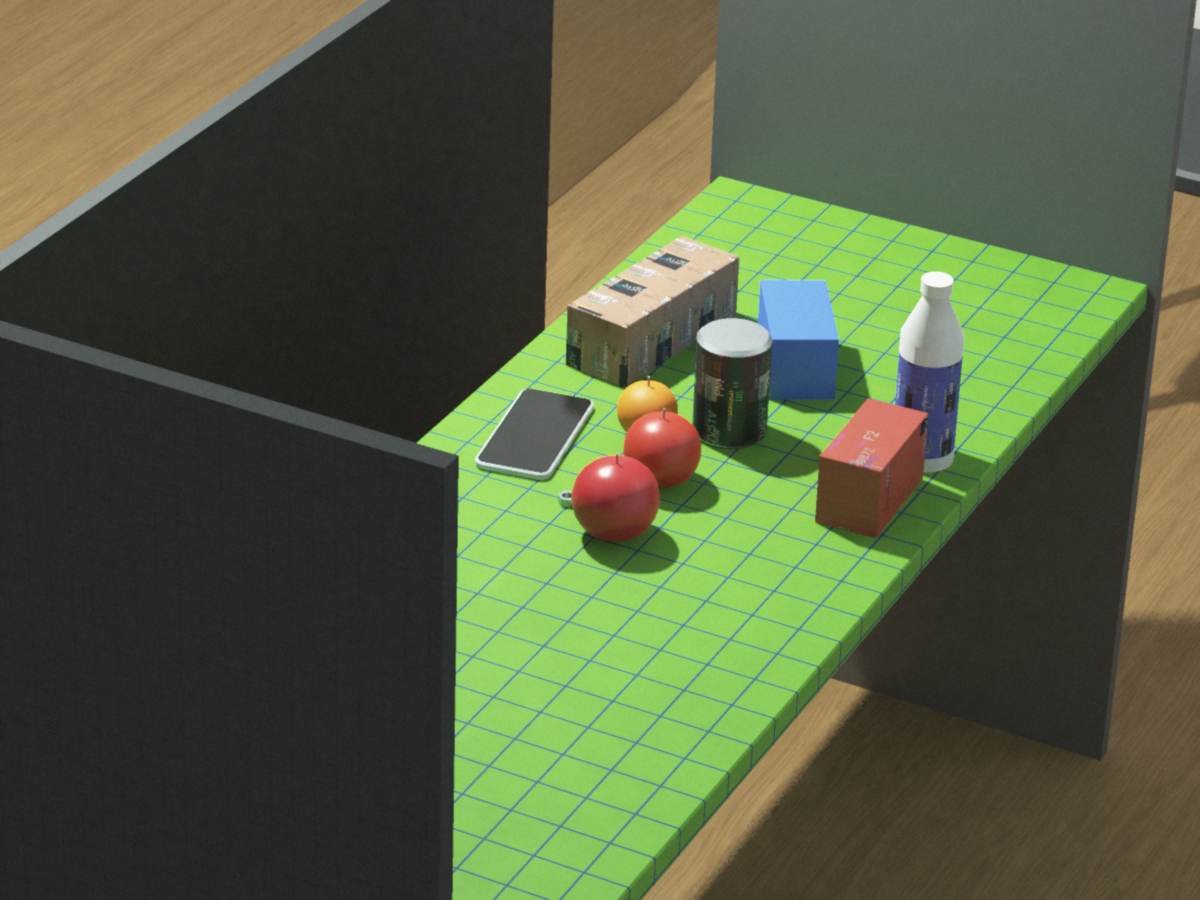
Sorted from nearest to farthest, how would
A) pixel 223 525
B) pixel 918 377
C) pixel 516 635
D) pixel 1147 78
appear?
1. pixel 223 525
2. pixel 516 635
3. pixel 918 377
4. pixel 1147 78

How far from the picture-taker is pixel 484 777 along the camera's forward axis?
3262 mm

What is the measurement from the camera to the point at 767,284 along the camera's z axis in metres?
3.90

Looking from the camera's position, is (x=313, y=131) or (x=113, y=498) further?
(x=313, y=131)

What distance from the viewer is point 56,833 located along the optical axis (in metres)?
2.92

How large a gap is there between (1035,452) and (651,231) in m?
1.36

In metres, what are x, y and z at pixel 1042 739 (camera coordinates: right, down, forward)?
(0.510, 0.333, 4.409)

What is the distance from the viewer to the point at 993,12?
4018mm

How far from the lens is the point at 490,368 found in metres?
4.39

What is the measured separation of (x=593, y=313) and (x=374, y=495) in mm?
1241

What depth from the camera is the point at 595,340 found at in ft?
12.62

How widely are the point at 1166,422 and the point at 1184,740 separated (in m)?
0.74

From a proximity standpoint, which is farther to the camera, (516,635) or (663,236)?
(663,236)

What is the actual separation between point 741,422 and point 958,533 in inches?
26.39

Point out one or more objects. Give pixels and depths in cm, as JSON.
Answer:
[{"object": "box", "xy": [800, 339], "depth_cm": 380.5}]

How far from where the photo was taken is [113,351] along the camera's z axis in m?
3.61

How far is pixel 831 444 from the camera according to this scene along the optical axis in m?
3.62

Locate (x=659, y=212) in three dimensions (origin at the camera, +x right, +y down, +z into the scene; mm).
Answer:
(86, -344, 5545)
